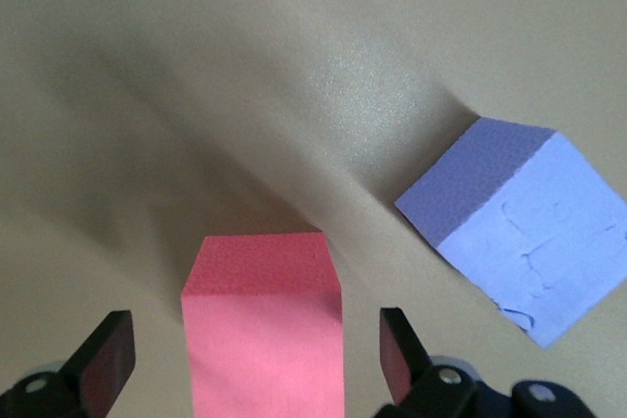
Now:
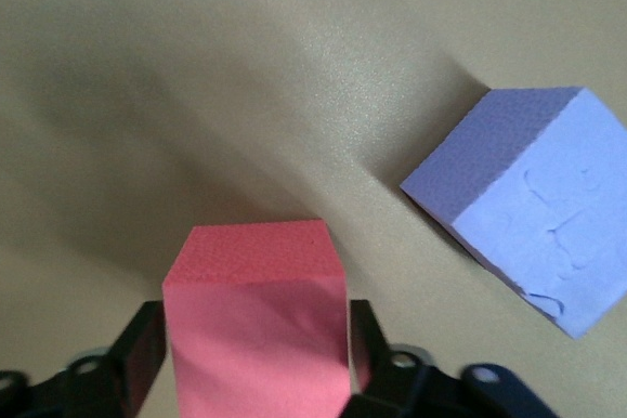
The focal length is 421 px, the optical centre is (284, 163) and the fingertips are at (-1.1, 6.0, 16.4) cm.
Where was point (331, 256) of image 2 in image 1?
[330, 270]
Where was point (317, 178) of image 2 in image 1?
[318, 192]
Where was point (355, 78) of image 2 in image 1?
[356, 105]
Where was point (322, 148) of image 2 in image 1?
[323, 167]
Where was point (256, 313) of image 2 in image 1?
[263, 322]
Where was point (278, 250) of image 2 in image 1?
[283, 263]
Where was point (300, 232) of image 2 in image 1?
[302, 244]
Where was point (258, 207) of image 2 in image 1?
[260, 212]
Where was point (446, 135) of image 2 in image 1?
[438, 158]
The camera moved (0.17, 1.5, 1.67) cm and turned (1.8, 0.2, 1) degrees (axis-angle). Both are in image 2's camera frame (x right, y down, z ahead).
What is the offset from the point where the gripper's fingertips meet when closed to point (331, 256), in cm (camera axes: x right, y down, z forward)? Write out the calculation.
In image 1: (330, 270)
Lens distortion: small
Without the rotation = (330, 270) rotated by (-1.8, -0.2, -1) degrees = (331, 283)
Disparity in y = 283 - 256 = 27 px
Pixels from centre = 283 - 163 = 120 px
Depth = (focal length × move down - pixels from centre × move ahead) / disparity = (421 × 1.5 - 120 × 1.67) / 27 = (631.5 - 200.4) / 27 = 431.1 / 27 = 16.0 cm
Right of the camera = (x - centre x) × depth / focal length = (331 - 284) × 16.0 / 421 = 1.8 cm
Down from the camera = (y - centre y) × depth / focal length = (256 - 163) × 16.0 / 421 = 3.5 cm
From the fingertips = (right, down, depth) - fingertips = (1.8, 3.5, 16.0) - (-1.1, 6.0, 16.4) = (2.9, -2.5, -0.4) cm
Between the fingers? no
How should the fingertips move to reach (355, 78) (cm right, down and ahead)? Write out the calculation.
In image 1: (356, 105)
Lens distortion: small
Without the rotation = (356, 105) rotated by (-1.8, -0.2, -1) degrees = (353, 117)
Disparity in y = 117 - 78 = 39 px
Pixels from centre = 117 - 163 = -46 px
Depth = (focal length × move down - pixels from centre × move ahead) / disparity = (421 × 1.5 - (-46) × 1.67) / 39 = (631.5 - (-76.82)) / 39 = 708.32 / 39 = 18.2 cm
Right of the camera = (x - centre x) × depth / focal length = (355 - 284) × 18.2 / 421 = 3.1 cm
Down from the camera = (y - centre y) × depth / focal length = (78 - 163) × 18.2 / 421 = -3.7 cm
From the fingertips = (right, down, depth) - fingertips = (3.1, -3.7, 18.2) - (-1.1, 6.0, 16.4) = (4.2, -9.7, 1.8) cm
Between the fingers? no
